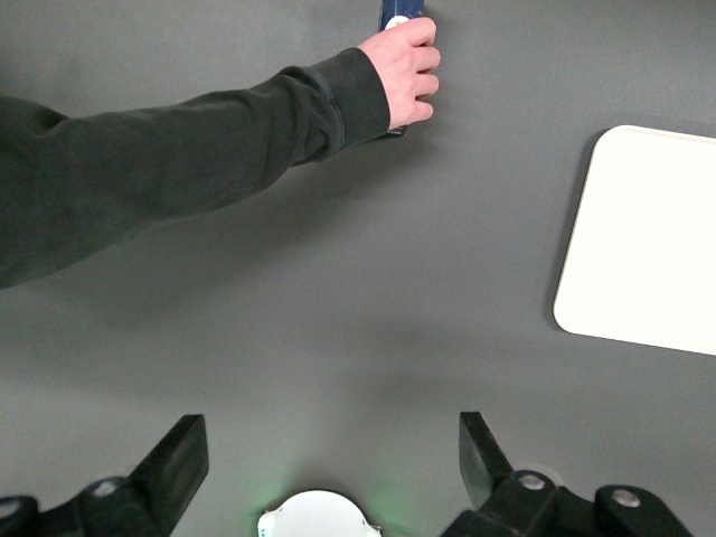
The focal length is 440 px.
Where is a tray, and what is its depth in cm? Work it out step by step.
Pixel: (649, 247)
Edges: (632, 342), (664, 131)
Span in pixels = √((664 - 632)² + (342 - 131)²) = 213 px
Real span ≈ 27.2 cm
Depth = focal length × real span / span in pixels = 440 × 27.2 / 213 = 56.2 cm
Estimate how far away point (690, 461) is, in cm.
65.1
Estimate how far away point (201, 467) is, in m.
0.145
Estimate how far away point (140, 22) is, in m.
0.451
